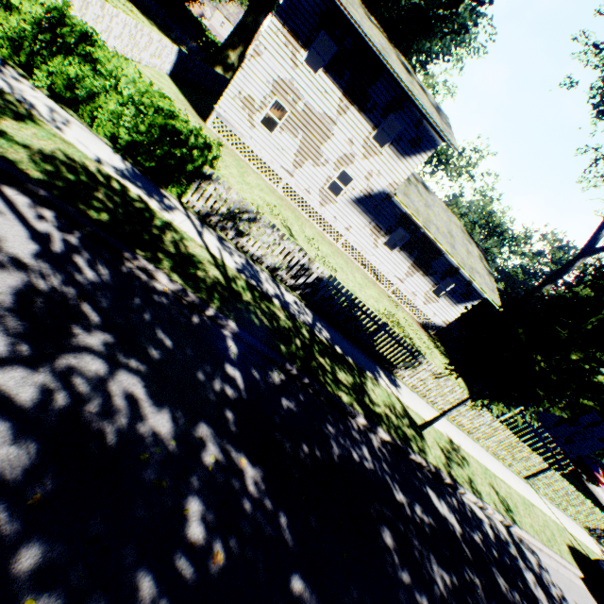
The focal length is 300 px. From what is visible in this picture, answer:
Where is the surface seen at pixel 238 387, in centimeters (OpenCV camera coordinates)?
(-114, 152, 538)

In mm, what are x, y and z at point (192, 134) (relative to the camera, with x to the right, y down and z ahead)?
(-2700, -4149, 7480)

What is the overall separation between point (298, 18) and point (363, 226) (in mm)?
10544

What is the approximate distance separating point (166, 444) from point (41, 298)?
8.27ft

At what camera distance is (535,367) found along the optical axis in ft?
23.2

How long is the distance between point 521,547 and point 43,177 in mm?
15204

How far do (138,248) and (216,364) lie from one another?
272 centimetres

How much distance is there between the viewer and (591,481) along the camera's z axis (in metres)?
27.6

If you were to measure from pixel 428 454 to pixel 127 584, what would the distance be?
8.08 m

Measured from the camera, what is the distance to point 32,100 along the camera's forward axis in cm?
662

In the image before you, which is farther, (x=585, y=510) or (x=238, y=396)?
(x=585, y=510)

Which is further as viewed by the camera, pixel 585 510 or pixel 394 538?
pixel 585 510

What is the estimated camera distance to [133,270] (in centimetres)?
550

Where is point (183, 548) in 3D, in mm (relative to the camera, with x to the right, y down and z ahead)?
(-1274, 2654, 3248)

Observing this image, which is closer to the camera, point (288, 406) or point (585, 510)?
point (288, 406)

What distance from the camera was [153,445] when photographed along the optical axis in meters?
3.73

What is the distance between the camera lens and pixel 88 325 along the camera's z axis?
4184mm

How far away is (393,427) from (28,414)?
25.3 feet

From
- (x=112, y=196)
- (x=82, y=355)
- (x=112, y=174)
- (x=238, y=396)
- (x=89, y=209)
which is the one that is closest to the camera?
(x=82, y=355)

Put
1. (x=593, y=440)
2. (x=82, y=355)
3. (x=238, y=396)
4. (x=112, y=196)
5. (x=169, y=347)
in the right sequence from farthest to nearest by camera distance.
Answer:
(x=593, y=440) → (x=112, y=196) → (x=238, y=396) → (x=169, y=347) → (x=82, y=355)

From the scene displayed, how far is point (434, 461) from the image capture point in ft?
28.3

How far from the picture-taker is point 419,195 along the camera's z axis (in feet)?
64.3

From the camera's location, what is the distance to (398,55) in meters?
18.2
